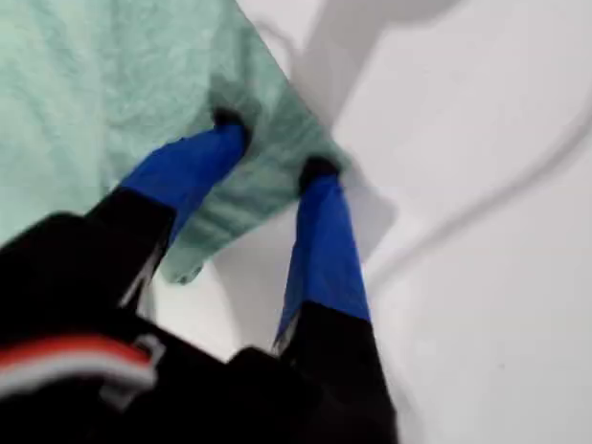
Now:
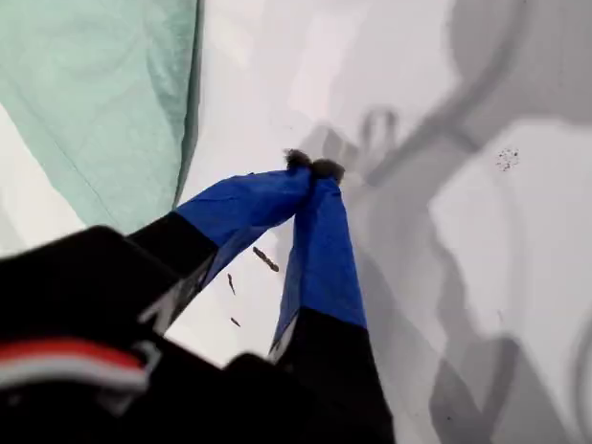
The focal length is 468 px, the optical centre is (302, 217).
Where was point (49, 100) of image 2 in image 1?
out of view
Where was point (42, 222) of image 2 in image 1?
out of view
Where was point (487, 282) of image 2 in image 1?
out of view
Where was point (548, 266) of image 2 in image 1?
out of view
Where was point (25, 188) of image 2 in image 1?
out of view
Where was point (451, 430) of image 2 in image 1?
out of view
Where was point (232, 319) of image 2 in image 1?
out of view
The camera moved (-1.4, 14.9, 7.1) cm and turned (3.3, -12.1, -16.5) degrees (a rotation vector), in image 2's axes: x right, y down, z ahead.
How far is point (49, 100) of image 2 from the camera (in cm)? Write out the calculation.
In image 1: out of view, so can't triangulate
Depth by eye: about 32.8 cm
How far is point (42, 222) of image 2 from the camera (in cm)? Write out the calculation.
In image 1: out of view, so can't triangulate
Depth by eye: about 36.5 cm
